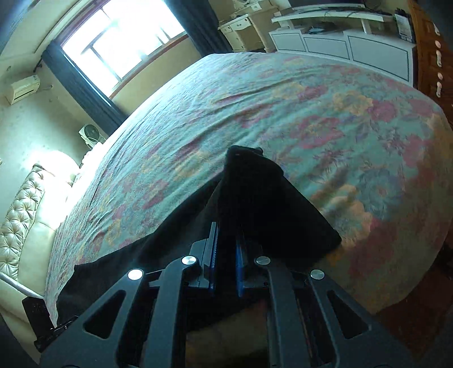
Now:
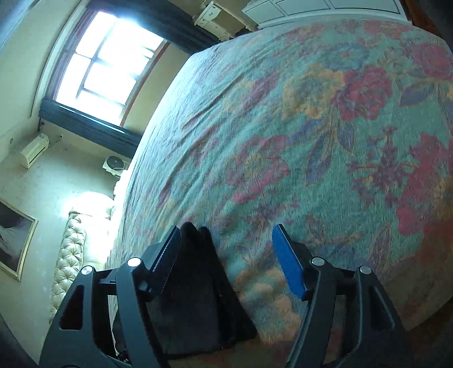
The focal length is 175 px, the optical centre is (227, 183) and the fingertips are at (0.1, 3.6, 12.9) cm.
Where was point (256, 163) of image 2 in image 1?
[318, 128]
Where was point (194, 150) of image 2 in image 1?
[241, 116]
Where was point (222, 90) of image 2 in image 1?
[269, 83]
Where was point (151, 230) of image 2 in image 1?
[159, 182]
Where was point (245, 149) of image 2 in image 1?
[307, 121]
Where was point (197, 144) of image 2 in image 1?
[245, 113]
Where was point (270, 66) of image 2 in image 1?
[318, 81]
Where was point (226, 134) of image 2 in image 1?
[283, 110]
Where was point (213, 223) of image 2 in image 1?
[277, 162]
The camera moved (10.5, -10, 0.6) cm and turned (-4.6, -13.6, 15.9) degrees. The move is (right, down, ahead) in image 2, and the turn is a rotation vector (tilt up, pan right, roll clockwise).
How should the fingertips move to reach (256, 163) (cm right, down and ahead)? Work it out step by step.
Same point in image 1: (318, 128)
Lens distortion: too large to triangulate
Depth: about 14.8 cm
Right of the camera = (x - centre x) * depth / focal length = (256 - 227) * 14.8 / 175 = 2.5 cm
Down from the camera = (y - centre y) * depth / focal length = (163 - 183) * 14.8 / 175 = -1.7 cm
From the fingertips = (right, down, depth) - fingertips = (2.5, -1.7, 14.8) - (0.1, 3.6, 12.9) = (2.4, -5.3, 1.9) cm
Would closing now pinch that exact spot? no
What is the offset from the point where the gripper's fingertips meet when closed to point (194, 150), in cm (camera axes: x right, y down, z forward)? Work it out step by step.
Same point in image 1: (241, 116)
Lens distortion: small
Without the rotation = (241, 116) rotated by (4.6, 13.6, -15.9) degrees = (262, 89)
Parallax in x = 262 - 194 = 68 px
Pixels from centre = 262 - 227 = 35 px
Depth = (focal length * move right - pixels from centre * move ahead) / parallax = (175 * 10.5 - 35 * 0.6) / 68 = (1837.5 - 21) / 68 = 1816.5 / 68 = 26.7 cm
Right of the camera: about -5.1 cm
Down from the camera: about -5.2 cm
From the fingertips = (right, down, depth) - fingertips = (-5.1, -5.2, 26.7) - (0.1, 3.6, 12.9) = (-5.2, -8.8, 13.8) cm
Would closing now pinch that exact spot? no
